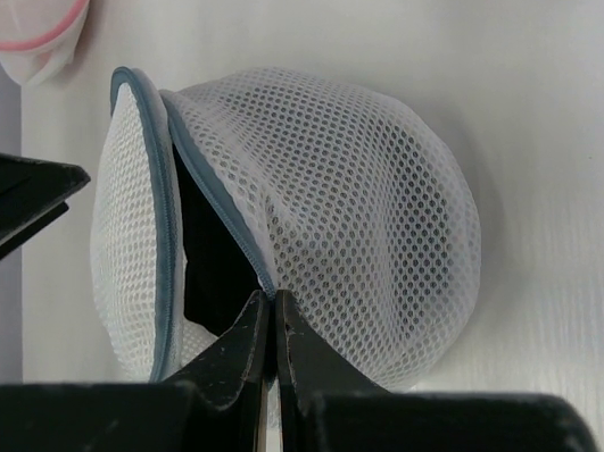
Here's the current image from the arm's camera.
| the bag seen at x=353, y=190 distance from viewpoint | 16.9 cm. |
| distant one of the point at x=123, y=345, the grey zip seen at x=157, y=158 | The point at x=123, y=345. |
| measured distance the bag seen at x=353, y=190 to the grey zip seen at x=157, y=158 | 7.1 cm. |
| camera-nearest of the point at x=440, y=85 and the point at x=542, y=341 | The point at x=542, y=341. |
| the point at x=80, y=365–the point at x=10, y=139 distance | 38.8 cm. |
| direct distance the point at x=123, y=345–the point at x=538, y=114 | 20.8 cm. |
